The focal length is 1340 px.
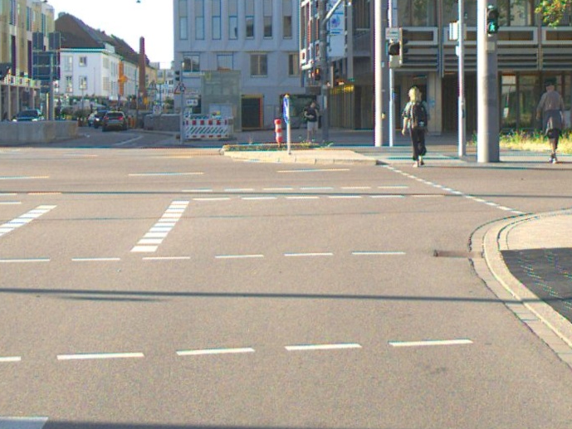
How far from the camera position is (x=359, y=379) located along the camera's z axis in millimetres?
7523

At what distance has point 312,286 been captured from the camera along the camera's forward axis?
11121 millimetres

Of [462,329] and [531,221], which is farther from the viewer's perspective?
[531,221]

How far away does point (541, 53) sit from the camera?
65.8 m

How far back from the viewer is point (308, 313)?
9632mm

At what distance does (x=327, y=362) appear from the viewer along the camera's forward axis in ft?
26.1

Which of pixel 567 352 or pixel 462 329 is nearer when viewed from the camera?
pixel 567 352

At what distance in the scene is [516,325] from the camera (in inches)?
362

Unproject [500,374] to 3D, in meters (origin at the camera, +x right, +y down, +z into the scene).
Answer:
(1.21, 0.86, 7.61)

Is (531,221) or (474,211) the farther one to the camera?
(474,211)

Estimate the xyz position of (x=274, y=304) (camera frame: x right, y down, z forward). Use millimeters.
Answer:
(-85, 633, 10105)

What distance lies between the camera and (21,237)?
15.0 metres

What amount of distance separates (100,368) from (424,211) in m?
11.2

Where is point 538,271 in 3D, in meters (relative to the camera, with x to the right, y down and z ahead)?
(2.24, 0.48, 11.93)

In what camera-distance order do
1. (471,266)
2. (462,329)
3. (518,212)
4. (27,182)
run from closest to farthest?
(462,329)
(471,266)
(518,212)
(27,182)

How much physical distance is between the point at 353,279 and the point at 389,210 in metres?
7.26

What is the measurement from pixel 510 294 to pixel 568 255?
245 centimetres

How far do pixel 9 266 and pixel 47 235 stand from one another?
3051 millimetres

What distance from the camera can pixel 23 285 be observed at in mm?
11148

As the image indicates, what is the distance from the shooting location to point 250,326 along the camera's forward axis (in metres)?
9.08

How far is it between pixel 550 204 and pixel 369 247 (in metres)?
6.47

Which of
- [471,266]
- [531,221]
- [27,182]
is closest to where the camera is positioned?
[471,266]

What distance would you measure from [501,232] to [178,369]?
8.15 metres
